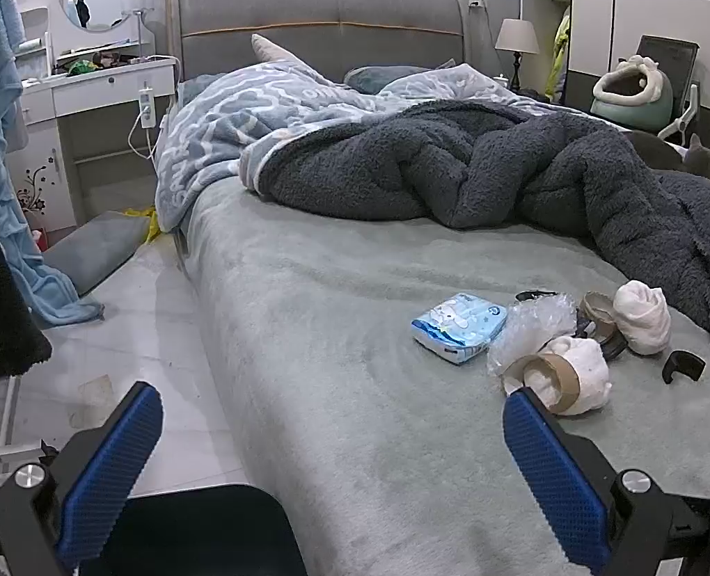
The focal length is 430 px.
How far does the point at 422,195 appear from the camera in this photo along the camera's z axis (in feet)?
1.878

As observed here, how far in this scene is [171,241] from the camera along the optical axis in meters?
1.489

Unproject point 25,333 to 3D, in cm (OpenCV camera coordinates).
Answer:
(-47.5, 7.3, 48.4)

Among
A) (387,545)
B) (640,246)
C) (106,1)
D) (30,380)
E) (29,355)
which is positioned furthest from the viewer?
(106,1)

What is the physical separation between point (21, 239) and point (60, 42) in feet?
3.143

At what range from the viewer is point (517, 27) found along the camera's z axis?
207.7 cm

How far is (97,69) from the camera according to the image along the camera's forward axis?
127.6 cm

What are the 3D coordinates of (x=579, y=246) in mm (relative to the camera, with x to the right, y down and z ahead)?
(310, -53, 531)

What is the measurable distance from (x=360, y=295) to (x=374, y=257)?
0.077 m

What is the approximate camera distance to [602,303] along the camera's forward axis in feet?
1.221

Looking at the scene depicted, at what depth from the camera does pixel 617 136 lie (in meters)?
0.473

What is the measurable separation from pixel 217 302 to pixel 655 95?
1.943 m

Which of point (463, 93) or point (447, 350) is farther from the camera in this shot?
point (463, 93)

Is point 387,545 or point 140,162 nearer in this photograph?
point 387,545

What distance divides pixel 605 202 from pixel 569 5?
2.527m

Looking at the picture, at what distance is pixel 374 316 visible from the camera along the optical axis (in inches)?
15.36

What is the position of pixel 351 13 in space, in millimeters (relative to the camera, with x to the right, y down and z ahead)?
(-1, -1259, 1681)

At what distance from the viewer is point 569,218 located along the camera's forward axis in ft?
1.718

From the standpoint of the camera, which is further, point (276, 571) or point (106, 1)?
point (106, 1)

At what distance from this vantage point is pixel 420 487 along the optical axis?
0.240 m

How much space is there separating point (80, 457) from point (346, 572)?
0.699 feet

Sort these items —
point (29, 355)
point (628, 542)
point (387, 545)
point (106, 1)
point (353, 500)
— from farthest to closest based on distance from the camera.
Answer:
1. point (106, 1)
2. point (29, 355)
3. point (353, 500)
4. point (387, 545)
5. point (628, 542)

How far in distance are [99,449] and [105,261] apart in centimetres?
142.6
